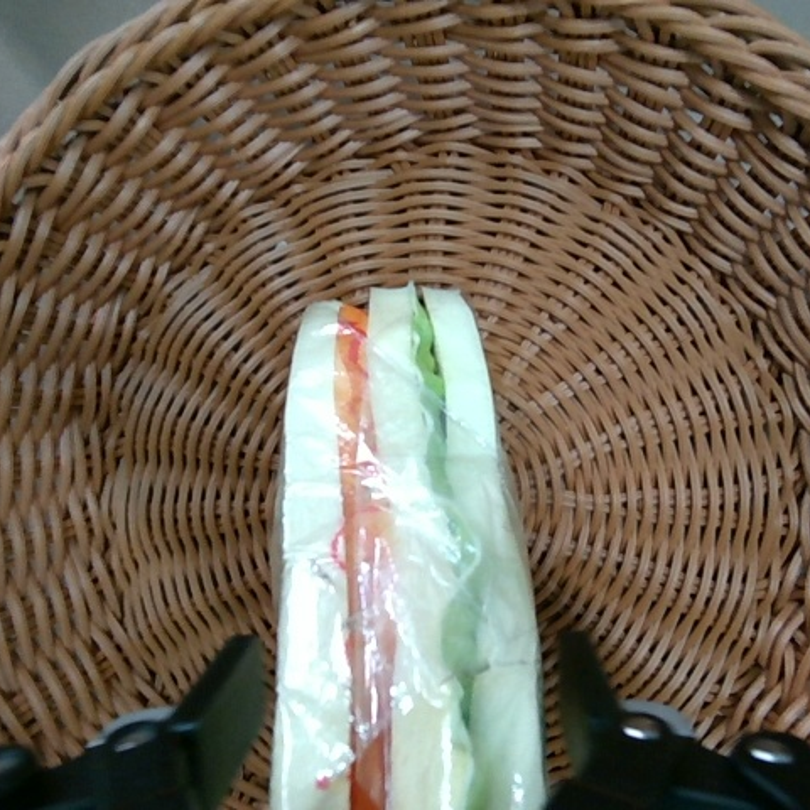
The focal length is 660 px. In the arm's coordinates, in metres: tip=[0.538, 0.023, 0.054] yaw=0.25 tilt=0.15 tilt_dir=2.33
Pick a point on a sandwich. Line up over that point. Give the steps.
Sandwich: at (405, 557)
Where the gripper would land: (403, 624)
Gap right in the image ≈ 0.006 m
Gap up in the image ≈ 0.026 m
Image right, in the arm's axes = (cos(yaw), sin(yaw)) = (cos(0.25), sin(0.25)) = (0.969, 0.247)
Image up, in the arm's axes = (-sin(yaw), cos(yaw)) = (-0.247, 0.969)
Move = gap right * image right + gap up * image up = 0.006 * (0.969, 0.247) + 0.026 * (-0.247, 0.969) = (-0.001, 0.027) m
New position = tip + move = (0.538, 0.023) + (-0.001, 0.027) = (0.537, 0.050) m
Distance to move = sqrt((-0.001)^2 + 0.027^2) = 0.027 m
Lined up already (within 0.02 m)? 0.027 >= 0.02, so no
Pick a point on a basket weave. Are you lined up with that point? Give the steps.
Basket weave: at (718, 422)
Where the gripper would land: (403, 624)
Gap right in the image ≈ 0.090 m
Gap up in the image ≈ 0.048 m
Image right, in the arm's axes = (cos(yaw), sin(yaw)) = (cos(0.25), sin(0.25)) = (0.969, 0.247)
Image up, in the arm's axes = (-sin(yaw), cos(yaw)) = (-0.247, 0.969)
Move = gap right * image right + gap up * image up = 0.090 * (0.969, 0.247) + 0.048 * (-0.247, 0.969) = (0.075, 0.069) m
New position = tip + move = (0.538, 0.023) + (0.075, 0.069) = (0.613, 0.092) m
Distance to move = sqrt(0.075^2 + 0.069^2) = 0.102 m
Lined up (within 0.02 m)? 0.102 >= 0.02, so no
